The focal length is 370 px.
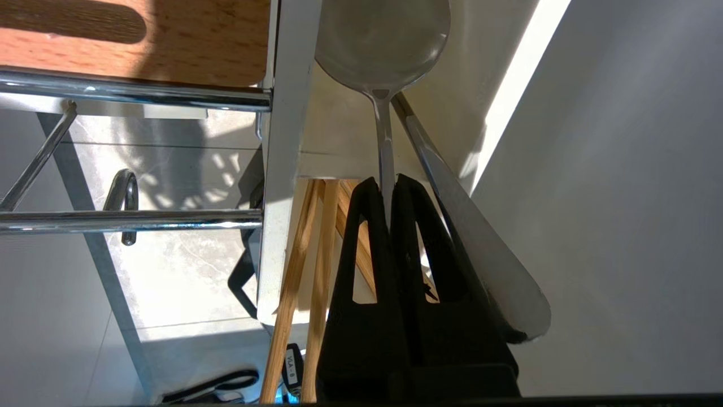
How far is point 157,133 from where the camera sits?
0.701m

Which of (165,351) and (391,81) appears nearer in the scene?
(391,81)

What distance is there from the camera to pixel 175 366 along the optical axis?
48.44 inches

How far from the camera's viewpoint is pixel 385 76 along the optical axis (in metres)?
0.134

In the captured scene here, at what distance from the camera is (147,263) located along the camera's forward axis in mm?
911

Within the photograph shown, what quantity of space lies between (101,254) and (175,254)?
0.152 metres

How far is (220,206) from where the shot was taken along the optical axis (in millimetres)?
845

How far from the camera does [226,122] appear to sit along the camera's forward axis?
72.1 cm

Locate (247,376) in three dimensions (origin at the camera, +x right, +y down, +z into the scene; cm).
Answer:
(-41.4, 62.0, 136.0)

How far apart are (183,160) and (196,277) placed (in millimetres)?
369

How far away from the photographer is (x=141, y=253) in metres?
0.886

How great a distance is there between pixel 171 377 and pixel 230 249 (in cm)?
66.9

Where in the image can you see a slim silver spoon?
(382,51)

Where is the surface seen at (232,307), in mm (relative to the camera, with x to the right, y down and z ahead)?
(-378, 292, 1093)

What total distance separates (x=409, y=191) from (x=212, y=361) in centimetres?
136.7

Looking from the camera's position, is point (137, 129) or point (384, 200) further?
point (137, 129)

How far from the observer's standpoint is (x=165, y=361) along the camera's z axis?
1203 mm

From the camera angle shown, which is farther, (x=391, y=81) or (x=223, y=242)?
(x=223, y=242)
